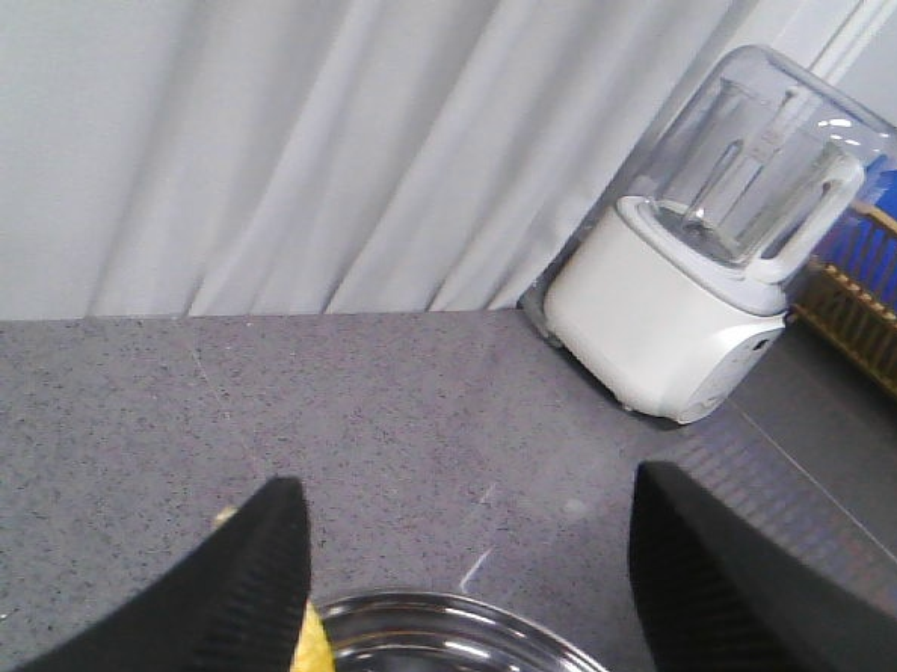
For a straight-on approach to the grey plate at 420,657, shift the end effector 2 cm to the left and 19 cm down.
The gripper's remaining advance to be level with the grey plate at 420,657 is 16 cm.
